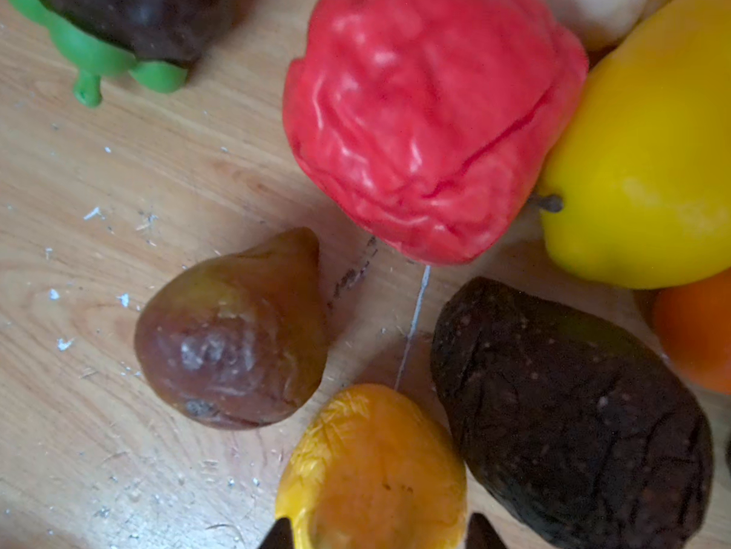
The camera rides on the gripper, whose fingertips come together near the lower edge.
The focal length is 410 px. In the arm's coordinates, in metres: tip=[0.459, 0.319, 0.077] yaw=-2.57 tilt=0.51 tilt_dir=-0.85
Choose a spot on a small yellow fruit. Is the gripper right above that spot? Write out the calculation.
Small yellow fruit: pixel (372, 491)
Spot straight below the gripper: (378, 525)
Gap right in the image ≈ -0.002 m
Gap up in the image ≈ 0.006 m
Image right, in the arm's axes = (cos(yaw), sin(yaw)) = (cos(-2.57), sin(-2.57)) = (-0.841, -0.541)
Image up, in the arm's axes = (-sin(yaw), cos(yaw)) = (0.541, -0.841)
Move = gap right · image right + gap up · image up = -0.002 · (-0.841, -0.541) + 0.006 · (0.541, -0.841) = (0.005, -0.004) m
New position = tip + move = (0.459, 0.319) + (0.005, -0.004) = (0.464, 0.315) m
Distance to move = √(0.005² + (-0.004)²) = 0.006 m
Lined up (within 0.02 m)? 0.006 < 0.02, so yes
